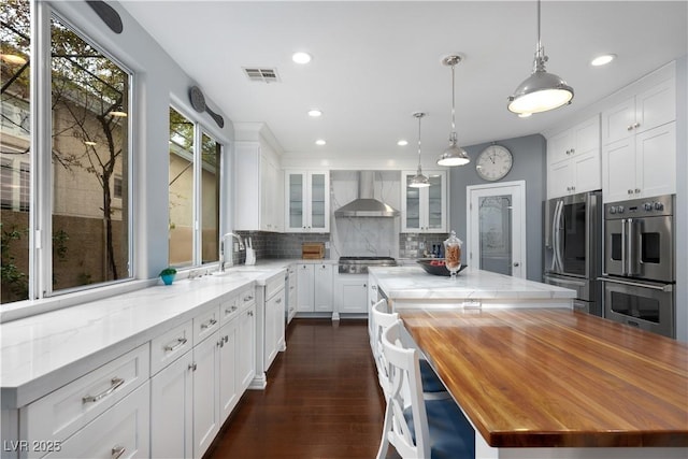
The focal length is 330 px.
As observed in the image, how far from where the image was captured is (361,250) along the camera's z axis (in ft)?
18.9

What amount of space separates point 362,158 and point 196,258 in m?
3.23

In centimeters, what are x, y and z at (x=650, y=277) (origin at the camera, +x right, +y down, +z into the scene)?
(258, 41, 275)

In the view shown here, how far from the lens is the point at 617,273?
10.1ft

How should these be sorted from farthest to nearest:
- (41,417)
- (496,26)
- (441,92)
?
1. (441,92)
2. (496,26)
3. (41,417)

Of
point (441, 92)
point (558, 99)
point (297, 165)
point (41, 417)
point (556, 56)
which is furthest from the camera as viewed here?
point (297, 165)

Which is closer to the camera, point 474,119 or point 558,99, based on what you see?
point 558,99

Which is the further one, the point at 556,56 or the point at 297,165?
the point at 297,165

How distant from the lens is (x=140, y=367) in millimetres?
1199

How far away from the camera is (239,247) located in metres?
4.24

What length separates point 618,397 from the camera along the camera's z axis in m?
0.89

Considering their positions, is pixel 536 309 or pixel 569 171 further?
pixel 569 171

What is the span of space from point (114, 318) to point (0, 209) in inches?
25.8

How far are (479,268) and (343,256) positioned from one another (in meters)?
2.20

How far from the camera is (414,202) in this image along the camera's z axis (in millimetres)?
5508

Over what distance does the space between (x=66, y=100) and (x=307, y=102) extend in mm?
2047

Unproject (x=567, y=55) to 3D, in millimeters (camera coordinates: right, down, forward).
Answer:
(1690, -1319, 2479)

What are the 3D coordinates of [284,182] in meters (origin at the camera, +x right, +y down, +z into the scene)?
(-0.99, -0.79, 5.45)

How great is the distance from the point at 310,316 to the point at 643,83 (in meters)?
4.77

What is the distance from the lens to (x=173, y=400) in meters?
1.44

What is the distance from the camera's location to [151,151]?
2.26 meters

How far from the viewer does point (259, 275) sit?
3023mm

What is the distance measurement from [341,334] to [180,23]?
3642 millimetres
